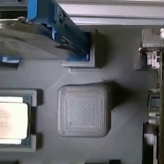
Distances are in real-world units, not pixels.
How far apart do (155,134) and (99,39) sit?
0.114 meters

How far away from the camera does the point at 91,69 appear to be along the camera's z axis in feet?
0.944

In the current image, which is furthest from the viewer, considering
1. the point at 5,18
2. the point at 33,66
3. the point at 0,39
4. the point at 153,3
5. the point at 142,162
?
the point at 33,66

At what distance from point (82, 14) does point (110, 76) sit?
0.254 ft

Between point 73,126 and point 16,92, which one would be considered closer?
point 73,126

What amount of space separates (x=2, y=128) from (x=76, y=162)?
85mm

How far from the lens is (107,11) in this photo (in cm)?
29.0

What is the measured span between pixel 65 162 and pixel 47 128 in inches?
1.67

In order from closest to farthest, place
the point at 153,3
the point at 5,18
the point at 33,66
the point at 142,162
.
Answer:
the point at 5,18 → the point at 142,162 → the point at 153,3 → the point at 33,66

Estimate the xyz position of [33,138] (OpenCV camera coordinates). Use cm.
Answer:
(-4.9, 5.9, 28.8)

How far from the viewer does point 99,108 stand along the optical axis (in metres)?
0.144

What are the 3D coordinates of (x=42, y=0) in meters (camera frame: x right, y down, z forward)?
(-0.019, -0.041, 0.132)

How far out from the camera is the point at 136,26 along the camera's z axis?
0.913 ft

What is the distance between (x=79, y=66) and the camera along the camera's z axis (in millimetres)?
259

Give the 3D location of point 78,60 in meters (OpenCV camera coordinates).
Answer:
(-0.003, -0.021, 0.264)

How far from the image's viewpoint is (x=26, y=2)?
14.2 cm

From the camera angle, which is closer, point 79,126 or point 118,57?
point 79,126

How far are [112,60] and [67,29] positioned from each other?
4.37 inches

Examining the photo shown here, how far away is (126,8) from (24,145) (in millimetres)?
185

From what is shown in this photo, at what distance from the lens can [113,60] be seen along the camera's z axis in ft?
0.927

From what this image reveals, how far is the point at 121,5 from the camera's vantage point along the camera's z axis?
287mm

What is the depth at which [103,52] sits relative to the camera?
280 mm

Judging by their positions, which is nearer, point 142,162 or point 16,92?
point 142,162
